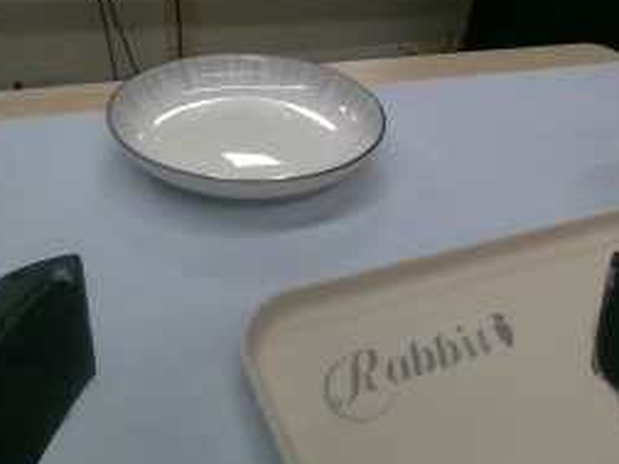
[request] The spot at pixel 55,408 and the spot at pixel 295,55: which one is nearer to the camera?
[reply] spot at pixel 55,408
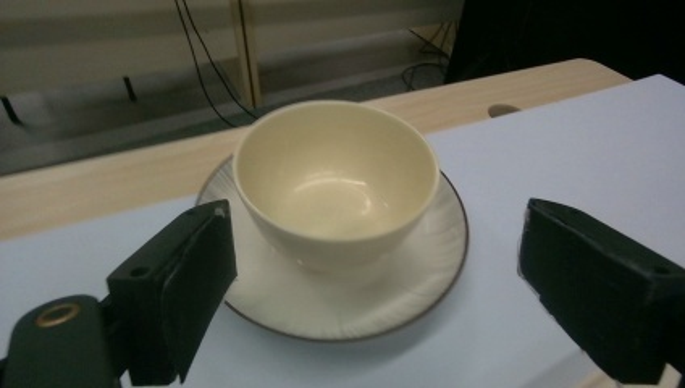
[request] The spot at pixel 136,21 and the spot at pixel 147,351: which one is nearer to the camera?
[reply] spot at pixel 147,351
